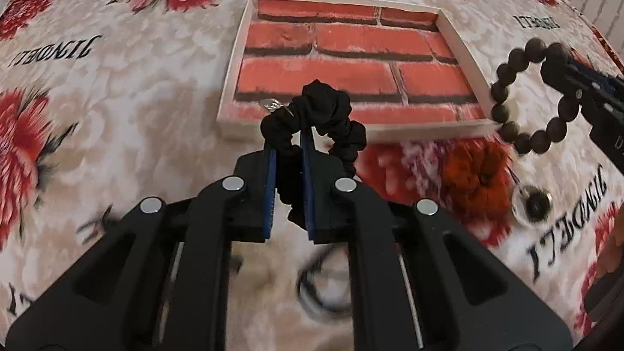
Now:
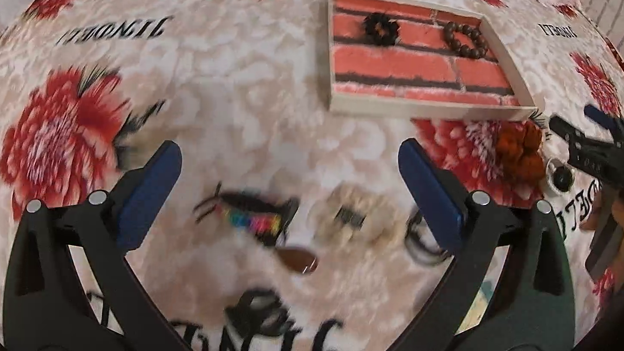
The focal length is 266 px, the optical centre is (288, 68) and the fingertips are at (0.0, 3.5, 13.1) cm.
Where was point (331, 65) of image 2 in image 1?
[229, 82]
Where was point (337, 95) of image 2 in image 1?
[226, 119]
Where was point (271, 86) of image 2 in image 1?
[168, 107]
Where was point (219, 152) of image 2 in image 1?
[114, 175]
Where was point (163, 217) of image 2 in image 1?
[62, 236]
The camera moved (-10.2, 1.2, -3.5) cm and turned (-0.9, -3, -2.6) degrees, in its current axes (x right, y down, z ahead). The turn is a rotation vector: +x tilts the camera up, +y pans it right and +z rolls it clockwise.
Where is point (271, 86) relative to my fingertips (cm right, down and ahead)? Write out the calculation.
Match in image 1: (168, 107)
Lens distortion: too large to triangulate
Depth by eye ≈ 32.0 cm
Right of the camera = (x − centre x) × depth ÷ focal length = (271 − 288) × 32.0 ÷ 266 = -2.0 cm
Down from the camera = (y − centre y) × depth ÷ focal length = (86 − 68) × 32.0 ÷ 266 = 2.2 cm
Offset = (right, down, depth) − fingertips = (-2.0, 2.2, 32.0) − (0.0, 3.5, 13.1) = (-2.0, -1.3, 18.9) cm
Between the fingers? no
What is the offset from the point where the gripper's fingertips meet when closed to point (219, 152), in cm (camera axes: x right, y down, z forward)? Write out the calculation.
Match in image 1: (114, 175)
Lens distortion: too large to triangulate
Depth by eye ≈ 25.9 cm
Right of the camera ≈ -7.1 cm
Down from the camera ≈ 8.7 cm
Offset = (right, down, depth) − fingertips = (-7.1, 8.7, 25.9) − (0.0, 3.5, 13.1) = (-7.1, 5.2, 12.8) cm
Between the fingers? no
